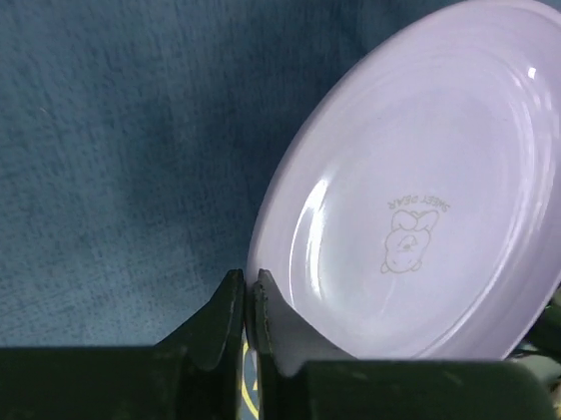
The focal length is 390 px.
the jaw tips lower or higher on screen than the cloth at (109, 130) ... lower
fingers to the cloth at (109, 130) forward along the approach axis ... 3.3 centimeters
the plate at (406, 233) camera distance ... 18.2 centimeters
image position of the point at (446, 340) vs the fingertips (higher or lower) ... lower
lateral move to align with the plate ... right by 7.4 centimeters
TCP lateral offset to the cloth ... left by 4.9 centimeters
